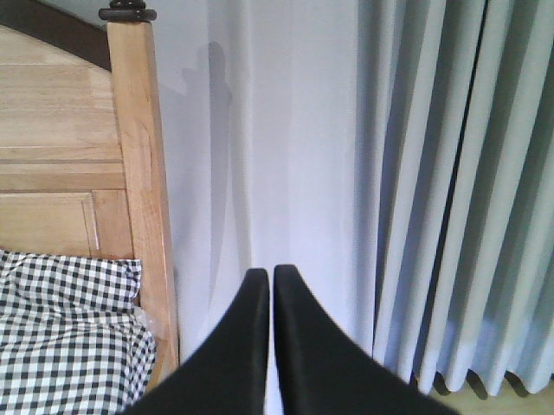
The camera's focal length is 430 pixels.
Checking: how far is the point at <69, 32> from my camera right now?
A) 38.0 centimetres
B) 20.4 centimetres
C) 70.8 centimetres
C
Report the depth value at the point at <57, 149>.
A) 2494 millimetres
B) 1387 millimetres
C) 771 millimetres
C
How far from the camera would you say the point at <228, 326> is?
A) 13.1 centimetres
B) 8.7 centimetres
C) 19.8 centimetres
B
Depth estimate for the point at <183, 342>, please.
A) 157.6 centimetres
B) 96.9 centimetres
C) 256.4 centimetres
B
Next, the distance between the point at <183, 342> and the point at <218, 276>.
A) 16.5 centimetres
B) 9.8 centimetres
A
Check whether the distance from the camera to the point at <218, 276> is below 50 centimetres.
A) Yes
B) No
B
